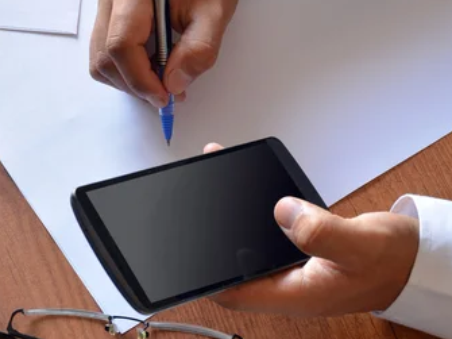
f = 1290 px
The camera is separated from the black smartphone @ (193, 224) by 68.0 centimeters.
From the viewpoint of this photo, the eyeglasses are 68.3 centimeters away.
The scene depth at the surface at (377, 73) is 74.2 centimeters.
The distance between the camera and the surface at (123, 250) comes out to 66.8 centimeters.
